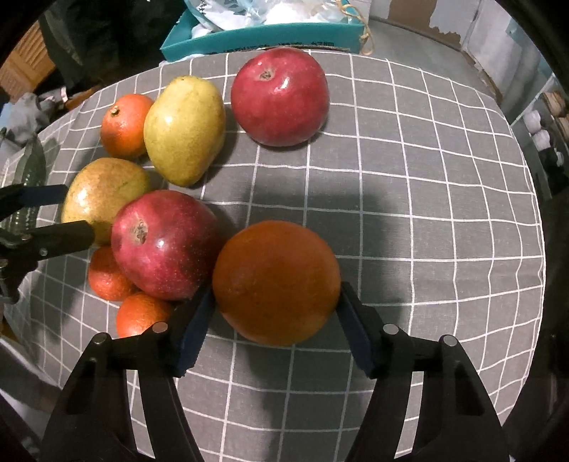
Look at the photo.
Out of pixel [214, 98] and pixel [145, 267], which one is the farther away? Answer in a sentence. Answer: That would be pixel [214, 98].
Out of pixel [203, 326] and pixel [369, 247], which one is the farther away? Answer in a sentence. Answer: That would be pixel [369, 247].
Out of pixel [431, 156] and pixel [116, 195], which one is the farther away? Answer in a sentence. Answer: That would be pixel [431, 156].
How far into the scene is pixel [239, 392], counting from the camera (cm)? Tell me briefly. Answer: Close to 11.9 centimeters.
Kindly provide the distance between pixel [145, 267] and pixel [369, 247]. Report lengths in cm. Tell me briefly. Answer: Straight line: 13.8 centimeters.
